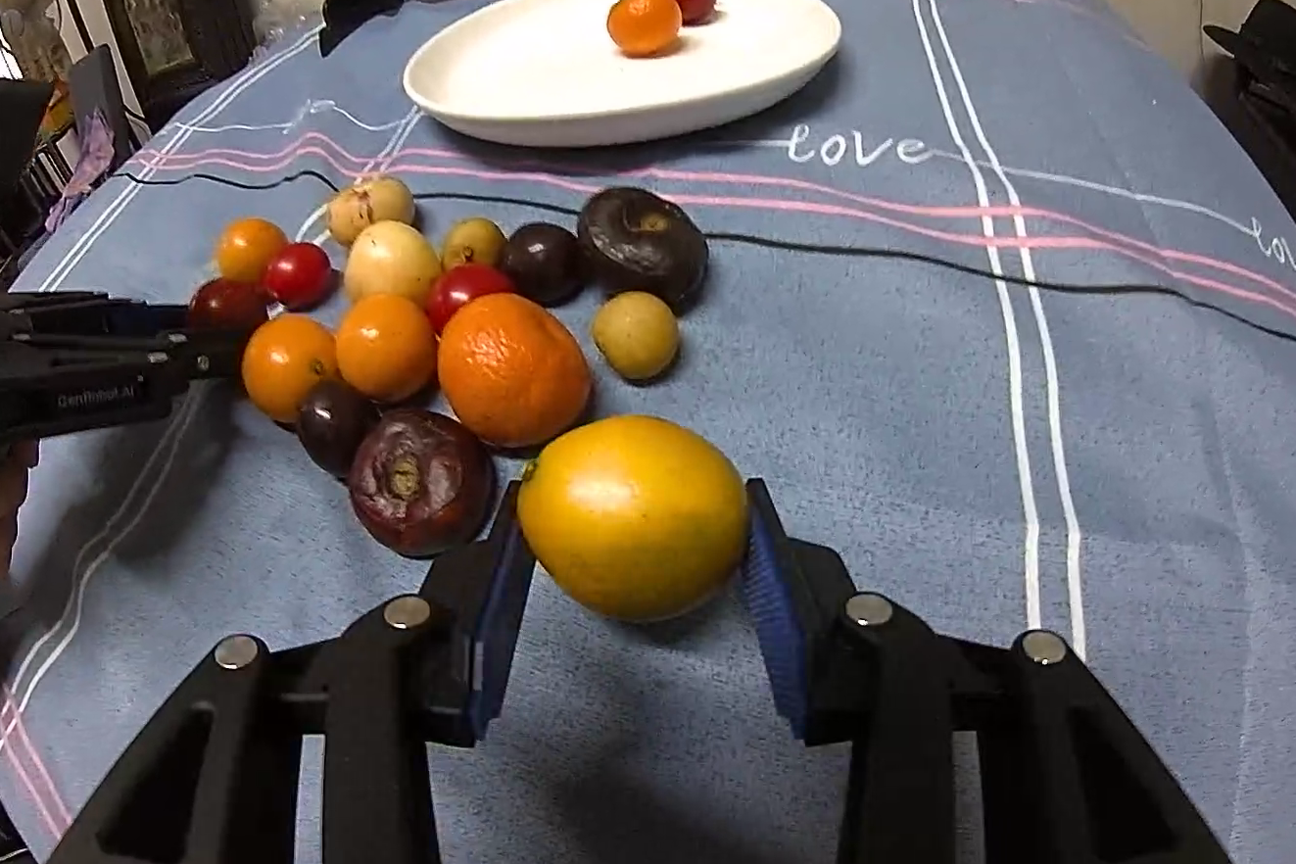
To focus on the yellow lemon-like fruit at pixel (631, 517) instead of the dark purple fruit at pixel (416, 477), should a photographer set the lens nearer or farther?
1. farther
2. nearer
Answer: 2
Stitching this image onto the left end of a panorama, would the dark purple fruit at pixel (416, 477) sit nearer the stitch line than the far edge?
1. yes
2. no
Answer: 2
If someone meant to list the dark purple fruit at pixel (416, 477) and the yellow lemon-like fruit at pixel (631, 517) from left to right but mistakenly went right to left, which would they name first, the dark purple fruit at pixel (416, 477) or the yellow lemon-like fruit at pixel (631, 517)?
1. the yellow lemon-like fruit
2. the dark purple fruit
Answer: 1
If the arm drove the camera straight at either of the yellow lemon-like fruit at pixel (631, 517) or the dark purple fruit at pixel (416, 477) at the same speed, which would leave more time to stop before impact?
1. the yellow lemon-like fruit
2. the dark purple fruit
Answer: 2
